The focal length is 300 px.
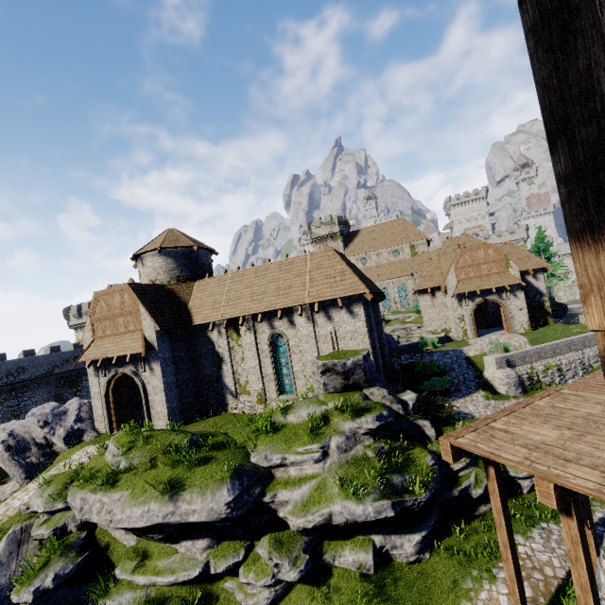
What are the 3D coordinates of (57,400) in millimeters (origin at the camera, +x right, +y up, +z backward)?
(-30486, -12159, -37594)

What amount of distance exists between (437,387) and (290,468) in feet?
42.3

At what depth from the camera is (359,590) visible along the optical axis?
9.43 metres

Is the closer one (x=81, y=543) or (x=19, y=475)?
(x=81, y=543)

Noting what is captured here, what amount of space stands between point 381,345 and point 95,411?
63.5 feet

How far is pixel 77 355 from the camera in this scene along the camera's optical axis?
4028cm

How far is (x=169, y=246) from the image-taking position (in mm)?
22000

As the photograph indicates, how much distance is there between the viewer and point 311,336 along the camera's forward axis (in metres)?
17.5

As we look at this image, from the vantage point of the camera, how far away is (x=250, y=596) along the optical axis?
9.78 meters

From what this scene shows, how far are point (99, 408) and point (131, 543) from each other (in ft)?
36.4

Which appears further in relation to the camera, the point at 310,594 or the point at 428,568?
the point at 428,568

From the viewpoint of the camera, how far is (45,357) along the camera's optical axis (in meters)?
37.0

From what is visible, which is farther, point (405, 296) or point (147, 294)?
point (405, 296)

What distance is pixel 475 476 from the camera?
12.3 metres

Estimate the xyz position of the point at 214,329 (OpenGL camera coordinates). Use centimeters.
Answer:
(-580, -177, -1984)

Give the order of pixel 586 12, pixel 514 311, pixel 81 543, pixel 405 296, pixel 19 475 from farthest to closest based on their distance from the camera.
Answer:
1. pixel 405 296
2. pixel 514 311
3. pixel 19 475
4. pixel 81 543
5. pixel 586 12

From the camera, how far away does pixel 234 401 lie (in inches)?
760

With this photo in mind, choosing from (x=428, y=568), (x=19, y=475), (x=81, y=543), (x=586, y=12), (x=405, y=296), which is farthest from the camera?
(x=405, y=296)

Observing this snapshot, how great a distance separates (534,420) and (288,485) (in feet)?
26.0

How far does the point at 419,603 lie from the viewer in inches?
369

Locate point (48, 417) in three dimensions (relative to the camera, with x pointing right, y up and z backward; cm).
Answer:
(-1601, -724, -1908)

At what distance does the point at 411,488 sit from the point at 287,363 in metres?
9.54

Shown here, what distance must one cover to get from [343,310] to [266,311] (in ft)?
15.1
